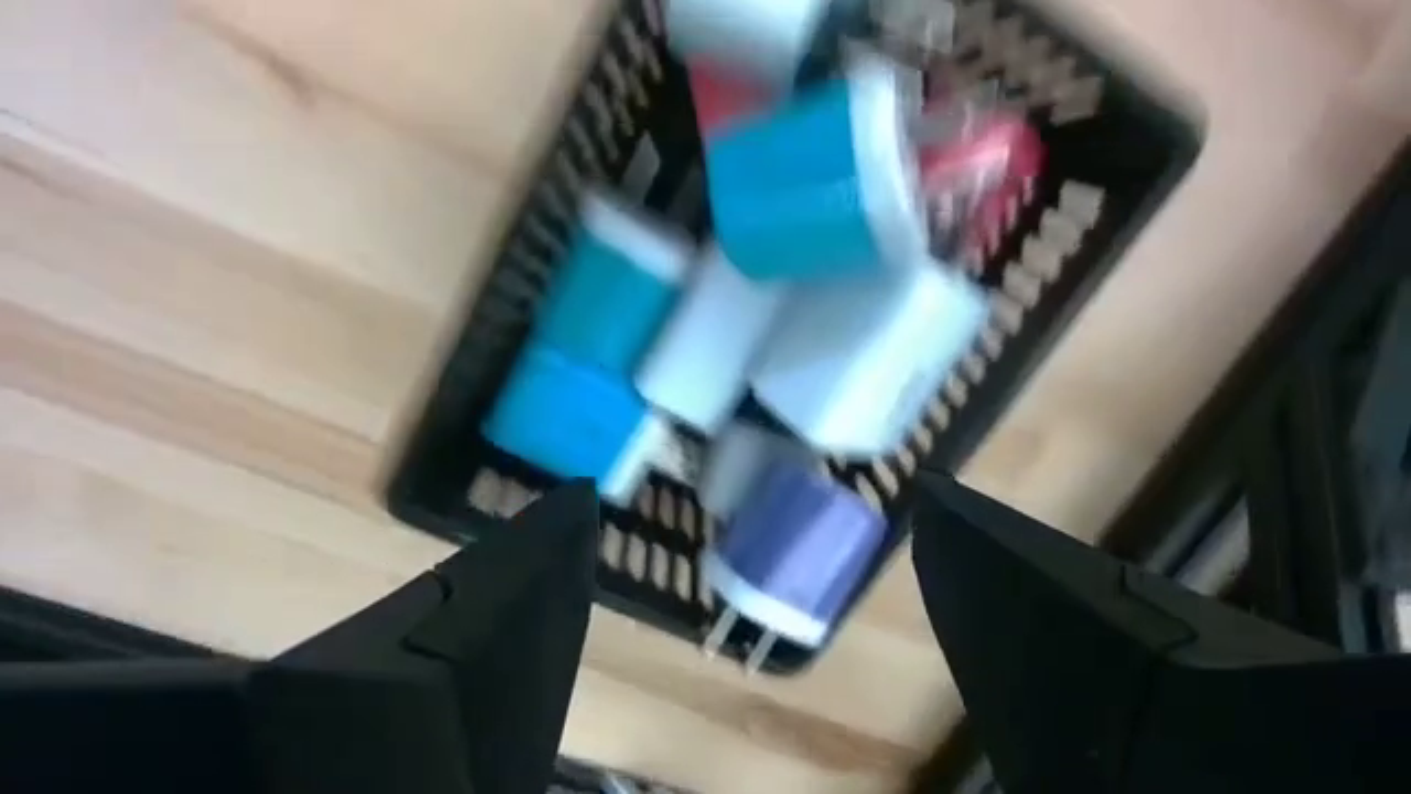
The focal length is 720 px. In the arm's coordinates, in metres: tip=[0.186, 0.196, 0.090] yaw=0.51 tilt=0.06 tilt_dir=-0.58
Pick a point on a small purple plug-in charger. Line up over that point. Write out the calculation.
Small purple plug-in charger: pixel (790, 554)
Where the gripper would land: (742, 370)
Gap right in the picture ~ 0.011 m
Gap up in the picture ~ -0.039 m
Picture right, in the arm's axes = (cos(yaw), sin(yaw)) = (cos(0.51), sin(0.51)) = (0.873, 0.488)
Picture up, in the arm's axes = (-sin(yaw), cos(yaw)) = (-0.488, 0.873)
Move = gap right * picture right + gap up * picture up = 0.011 * (0.873, 0.488) + (-0.039) * (-0.488, 0.873) = (0.029, -0.029) m
Target = tip + move = (0.186, 0.196) + (0.029, -0.029) = (0.215, 0.167) m
Length of the move = sqrt(0.029**2 + (-0.029)**2) = 0.041 m
Lined up already (within 0.02 m)? 0.041 >= 0.02, so no
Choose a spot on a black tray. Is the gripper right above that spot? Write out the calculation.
Black tray: pixel (1118, 142)
Where the gripper would land: (742, 370)
Gap right in the picture ~ 0.075 m
Gap up in the picture ~ 0.050 m
Picture right, in the arm's axes = (cos(yaw), sin(yaw)) = (cos(0.51), sin(0.51)) = (0.873, 0.488)
Picture up, in the arm's axes = (-sin(yaw), cos(yaw)) = (-0.488, 0.873)
Move = gap right * picture right + gap up * picture up = 0.075 * (0.873, 0.488) + 0.050 * (-0.488, 0.873) = (0.041, 0.080) m
Target = tip + move = (0.186, 0.196) + (0.041, 0.080) = (0.227, 0.276) m
Length of the move = sqrt(0.041**2 + 0.080**2) = 0.090 m
Lined up (within 0.02 m)? 0.090 >= 0.02, so no
